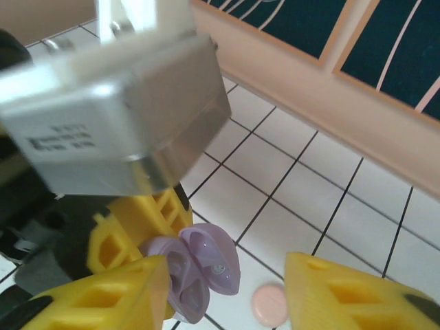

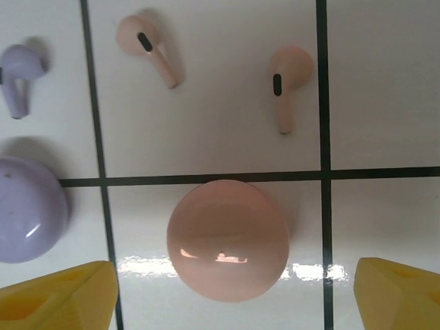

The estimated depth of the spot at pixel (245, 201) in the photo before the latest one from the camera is 17.2 in.
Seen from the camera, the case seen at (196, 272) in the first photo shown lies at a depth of 5.3 in.
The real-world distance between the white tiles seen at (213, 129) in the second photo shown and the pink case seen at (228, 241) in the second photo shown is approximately 1.8 in.
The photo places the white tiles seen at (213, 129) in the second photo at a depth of 5.1 in.
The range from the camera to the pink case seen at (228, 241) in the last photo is 4.6 in.
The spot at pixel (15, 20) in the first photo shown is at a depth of 23.3 in.
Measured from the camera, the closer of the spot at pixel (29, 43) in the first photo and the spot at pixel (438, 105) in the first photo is the spot at pixel (438, 105) in the first photo.
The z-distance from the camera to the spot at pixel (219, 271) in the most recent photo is 4.7 in.
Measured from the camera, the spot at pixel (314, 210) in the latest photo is 5.0 in away.
